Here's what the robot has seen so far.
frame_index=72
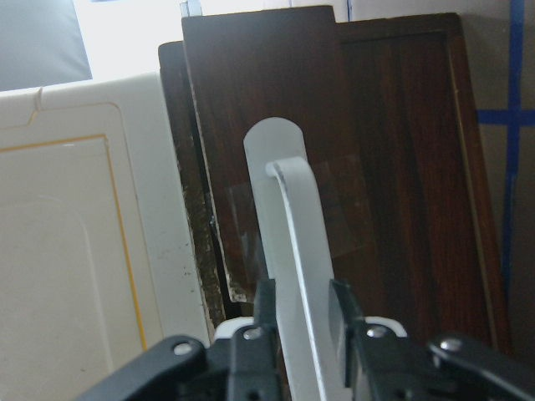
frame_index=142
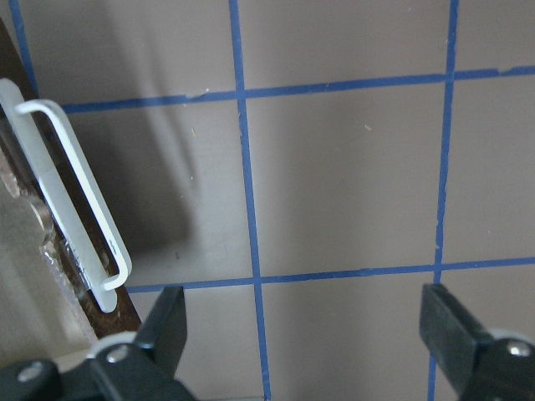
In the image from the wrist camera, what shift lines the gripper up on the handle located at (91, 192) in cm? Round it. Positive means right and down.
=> (-16, -1)
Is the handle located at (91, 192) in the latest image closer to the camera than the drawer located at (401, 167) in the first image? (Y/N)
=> N
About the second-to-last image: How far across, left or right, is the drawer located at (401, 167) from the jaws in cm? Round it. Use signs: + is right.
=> 7
